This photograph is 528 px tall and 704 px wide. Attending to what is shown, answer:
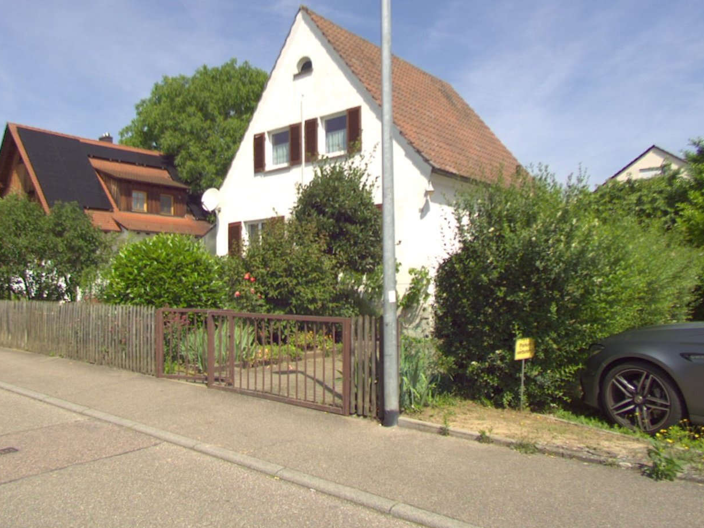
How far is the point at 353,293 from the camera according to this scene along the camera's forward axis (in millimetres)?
13476

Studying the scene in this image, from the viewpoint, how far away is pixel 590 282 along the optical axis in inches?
233

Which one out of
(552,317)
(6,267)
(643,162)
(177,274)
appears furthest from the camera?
(643,162)

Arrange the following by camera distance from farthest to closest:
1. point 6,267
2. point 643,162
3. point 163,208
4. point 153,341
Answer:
point 643,162 > point 163,208 > point 6,267 > point 153,341

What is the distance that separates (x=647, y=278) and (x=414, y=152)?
8.86 metres

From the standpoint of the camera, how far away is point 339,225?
11932mm

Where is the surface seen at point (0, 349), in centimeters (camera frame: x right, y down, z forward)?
(-744, 177, 1128)

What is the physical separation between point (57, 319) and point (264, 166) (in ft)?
30.3

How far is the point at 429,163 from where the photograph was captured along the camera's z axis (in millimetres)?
14396

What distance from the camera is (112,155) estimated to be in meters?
31.9

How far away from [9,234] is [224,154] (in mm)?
19587

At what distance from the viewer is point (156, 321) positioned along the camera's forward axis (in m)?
8.09

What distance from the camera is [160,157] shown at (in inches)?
1376

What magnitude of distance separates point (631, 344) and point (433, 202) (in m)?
9.22

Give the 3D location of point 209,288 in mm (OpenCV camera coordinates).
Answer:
(-2561, 435, 10087)

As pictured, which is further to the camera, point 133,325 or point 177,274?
point 177,274

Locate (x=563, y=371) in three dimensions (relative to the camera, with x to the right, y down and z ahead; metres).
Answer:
(2.12, 1.07, 6.22)

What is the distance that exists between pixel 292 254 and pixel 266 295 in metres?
0.91

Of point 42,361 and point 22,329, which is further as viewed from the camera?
point 22,329

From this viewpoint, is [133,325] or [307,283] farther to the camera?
[307,283]

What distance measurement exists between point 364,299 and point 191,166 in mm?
21941

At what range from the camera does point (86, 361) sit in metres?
9.38

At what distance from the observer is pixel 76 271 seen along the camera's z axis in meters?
14.6
